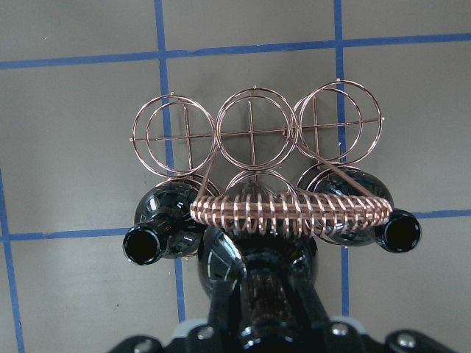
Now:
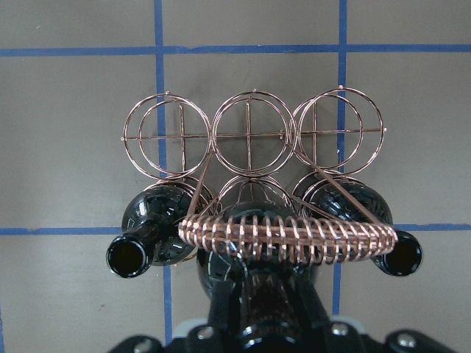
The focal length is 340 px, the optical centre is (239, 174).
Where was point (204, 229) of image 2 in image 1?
[214, 208]
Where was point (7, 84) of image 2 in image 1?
[18, 94]
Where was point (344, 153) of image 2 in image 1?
[345, 145]
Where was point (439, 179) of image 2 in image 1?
[441, 166]
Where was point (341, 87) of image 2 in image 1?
[338, 79]
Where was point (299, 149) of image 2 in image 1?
[301, 142]
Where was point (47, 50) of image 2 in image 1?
[55, 60]
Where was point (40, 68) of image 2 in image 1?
[49, 78]
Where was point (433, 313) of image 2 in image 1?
[441, 299]
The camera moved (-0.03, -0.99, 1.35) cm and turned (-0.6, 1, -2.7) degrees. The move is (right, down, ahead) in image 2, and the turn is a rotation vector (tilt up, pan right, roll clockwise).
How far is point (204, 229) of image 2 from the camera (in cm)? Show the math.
Match in image 1: (214, 208)
Lens distortion: small
Corrected for the turn = (214, 208) rotated by (0.6, -1, 2.7) degrees = (207, 203)
Shift in y = 203 - 229 = -26 px
Pixels from centre = 203 - 174 = 29 px
Depth = (focal length × move down - pixels from centre × move ahead) / shift = (340 × (-0.99) - 29 × 1.35) / (-26) = (-336.6 - 39.15) / (-26) = -375.75 / (-26) = 14.5 cm
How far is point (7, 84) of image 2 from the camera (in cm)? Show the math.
Match in image 1: (18, 94)
Lens distortion: small
Corrected for the turn = (18, 94) rotated by (0.6, -1, 2.7) degrees = (13, 79)
Shift in x = 13 - 7 = 6 px, too small to triangulate
Depth ≈ 44.4 cm
